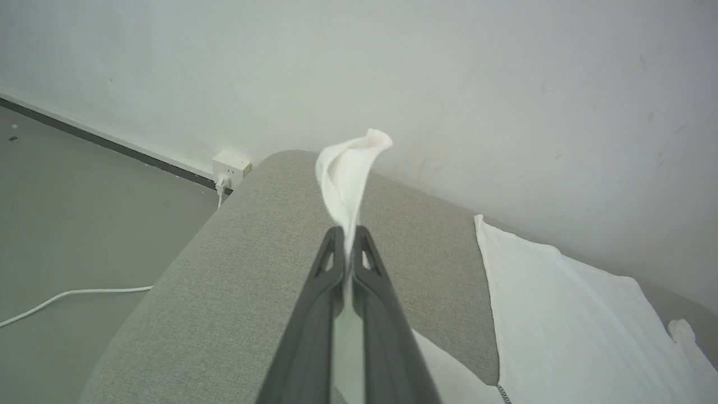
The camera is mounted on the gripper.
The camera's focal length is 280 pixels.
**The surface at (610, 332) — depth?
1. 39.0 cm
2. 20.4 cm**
1

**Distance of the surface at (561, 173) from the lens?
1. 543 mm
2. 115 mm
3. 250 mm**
1

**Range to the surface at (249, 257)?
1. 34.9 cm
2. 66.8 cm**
1

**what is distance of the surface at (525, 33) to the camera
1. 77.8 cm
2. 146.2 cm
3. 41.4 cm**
3

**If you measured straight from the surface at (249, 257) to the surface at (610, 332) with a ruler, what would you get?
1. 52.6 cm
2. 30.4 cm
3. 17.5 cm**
1

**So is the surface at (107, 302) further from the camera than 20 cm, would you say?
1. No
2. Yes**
2

